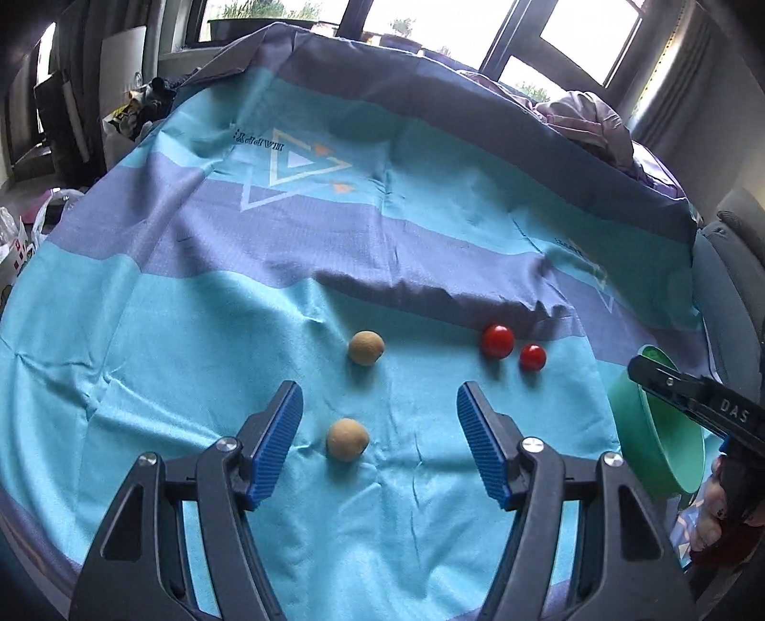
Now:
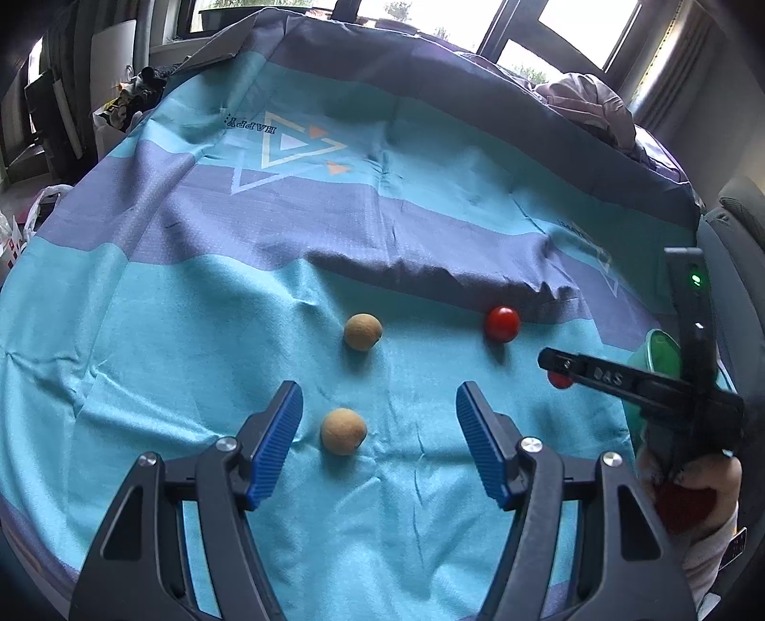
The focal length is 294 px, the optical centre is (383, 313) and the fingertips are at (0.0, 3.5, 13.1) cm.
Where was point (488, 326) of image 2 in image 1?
[484, 343]
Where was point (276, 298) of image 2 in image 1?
[286, 315]
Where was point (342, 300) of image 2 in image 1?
[347, 318]
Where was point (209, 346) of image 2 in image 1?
[221, 358]
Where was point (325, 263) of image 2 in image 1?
[331, 283]
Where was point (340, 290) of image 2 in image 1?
[345, 308]
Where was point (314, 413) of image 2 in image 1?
[320, 422]
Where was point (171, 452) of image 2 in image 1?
[176, 453]
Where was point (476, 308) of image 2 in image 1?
[473, 326]
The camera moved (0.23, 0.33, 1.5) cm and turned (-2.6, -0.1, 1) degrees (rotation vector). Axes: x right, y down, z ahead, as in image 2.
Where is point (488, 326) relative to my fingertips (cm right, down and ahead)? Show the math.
In image 1: (484, 343)
Lens distortion: small
Without the rotation = (484, 343) rotated by (2.6, 0.1, -1) degrees = (485, 328)
Shift in x = 485 - 488 = -3 px, too small to triangulate
Depth ~ 24.6 cm
Right of the camera ~ 9.1 cm
Down from the camera ~ 1.1 cm
Offset = (right, down, depth) - fingertips = (9.1, 1.1, 24.6) - (0.0, 3.5, 13.1) = (9.1, -2.4, 11.5) cm
If I closed now, would that point be between the fingertips? no
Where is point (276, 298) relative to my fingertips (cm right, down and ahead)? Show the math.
In image 1: (286, 315)
Lens distortion: too large to triangulate
Depth ~ 17.3 cm
Right of the camera ~ -6.6 cm
Down from the camera ~ -0.9 cm
Offset = (right, down, depth) - fingertips = (-6.6, -0.9, 17.3) - (0.0, 3.5, 13.1) = (-6.6, -4.4, 4.2) cm
If I closed now, would that point be between the fingertips? no
